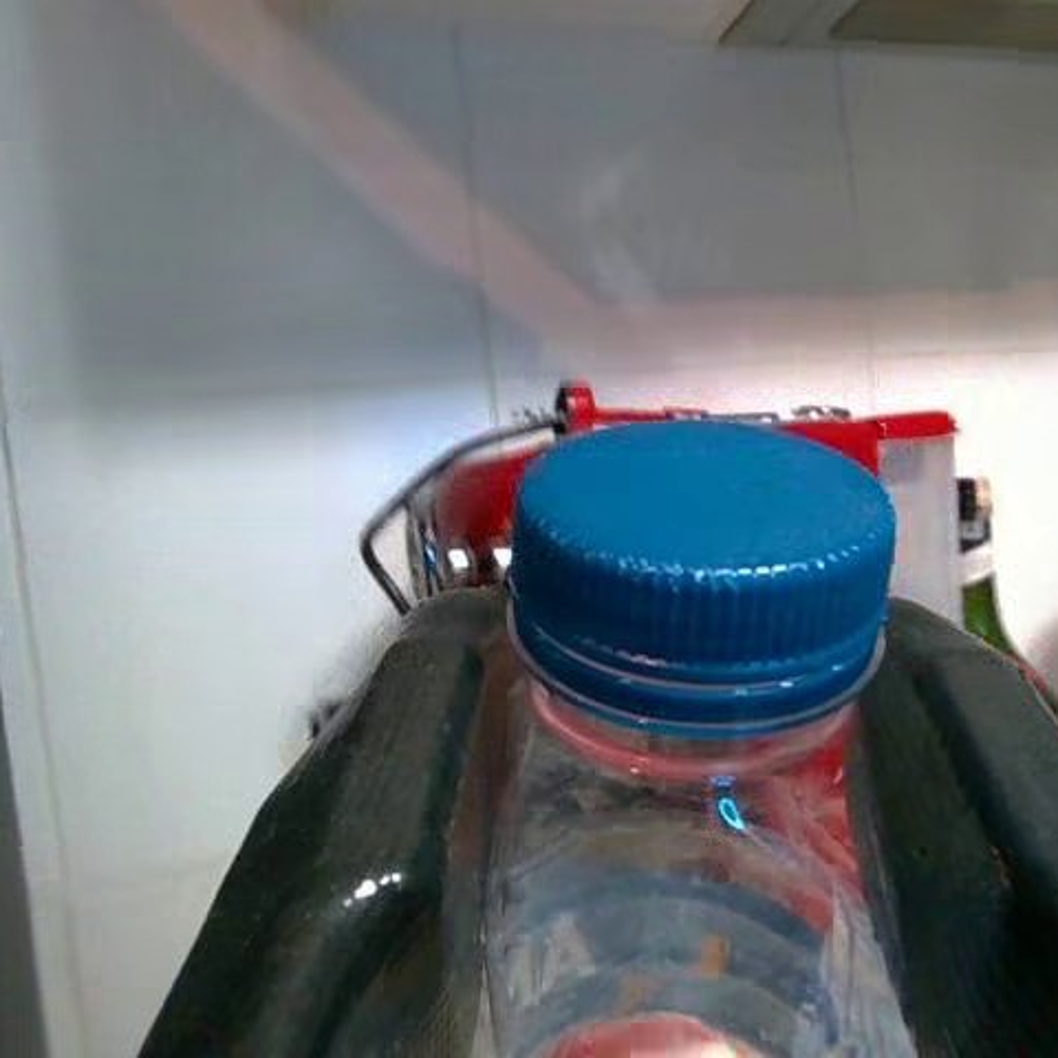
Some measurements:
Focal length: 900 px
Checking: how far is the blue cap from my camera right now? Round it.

I'd estimate 0.06 m.

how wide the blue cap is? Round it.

Probably around 0.03 m.

